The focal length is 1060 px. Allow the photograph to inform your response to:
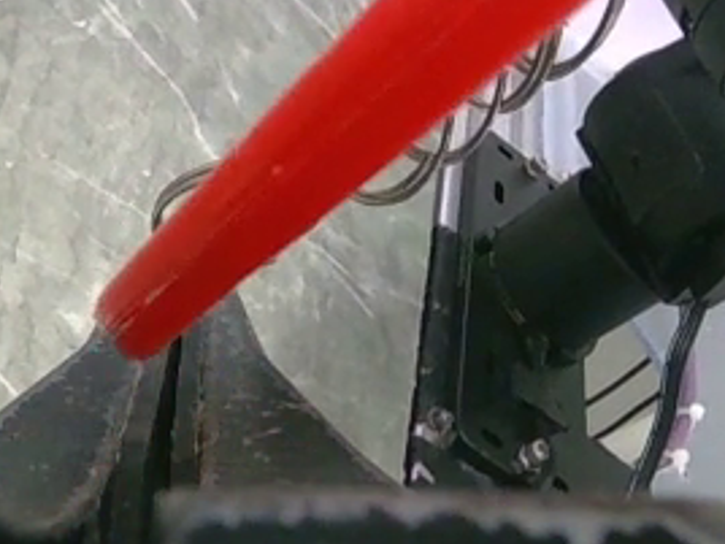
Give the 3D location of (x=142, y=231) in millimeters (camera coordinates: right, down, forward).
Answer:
(-77, -14, 364)

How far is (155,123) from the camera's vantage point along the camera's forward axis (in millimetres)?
397

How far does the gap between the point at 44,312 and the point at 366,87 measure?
0.29 metres

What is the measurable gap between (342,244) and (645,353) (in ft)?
0.62

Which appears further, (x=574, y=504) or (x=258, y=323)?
(x=258, y=323)

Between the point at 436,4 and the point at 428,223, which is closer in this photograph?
the point at 436,4

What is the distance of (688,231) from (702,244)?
0.01 meters

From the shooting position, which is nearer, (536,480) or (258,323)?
(258,323)

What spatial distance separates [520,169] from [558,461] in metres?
0.17

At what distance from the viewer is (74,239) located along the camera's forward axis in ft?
1.12

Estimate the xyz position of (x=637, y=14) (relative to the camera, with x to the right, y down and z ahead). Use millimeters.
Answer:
(177, -168, 701)

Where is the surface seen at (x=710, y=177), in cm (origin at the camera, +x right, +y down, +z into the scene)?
(11.9, -3.4, 38.0)

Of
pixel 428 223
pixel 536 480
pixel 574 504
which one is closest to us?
pixel 574 504

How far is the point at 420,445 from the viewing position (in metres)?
0.40

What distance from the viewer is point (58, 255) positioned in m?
0.33

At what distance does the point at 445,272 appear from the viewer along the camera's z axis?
0.47 metres

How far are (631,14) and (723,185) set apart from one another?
1.168 feet

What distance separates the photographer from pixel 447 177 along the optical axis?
0.52 m

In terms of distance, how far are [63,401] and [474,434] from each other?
32.8cm

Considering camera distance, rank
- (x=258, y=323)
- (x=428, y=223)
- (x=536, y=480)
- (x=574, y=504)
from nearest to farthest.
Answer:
(x=574, y=504) < (x=258, y=323) < (x=536, y=480) < (x=428, y=223)

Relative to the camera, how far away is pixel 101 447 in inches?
3.26

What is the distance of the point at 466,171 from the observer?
525mm

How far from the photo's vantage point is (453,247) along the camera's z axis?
48.1 cm
